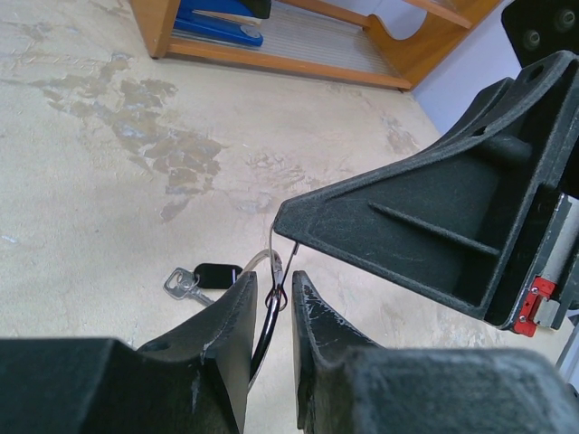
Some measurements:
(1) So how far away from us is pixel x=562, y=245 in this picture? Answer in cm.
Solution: 11.5
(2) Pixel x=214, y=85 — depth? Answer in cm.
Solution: 42.4
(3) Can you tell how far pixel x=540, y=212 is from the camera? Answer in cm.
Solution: 11.8
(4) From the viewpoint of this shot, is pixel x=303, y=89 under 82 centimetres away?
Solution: yep
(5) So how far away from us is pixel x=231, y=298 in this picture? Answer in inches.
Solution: 4.3
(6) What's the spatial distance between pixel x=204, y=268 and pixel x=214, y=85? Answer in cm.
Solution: 23.9
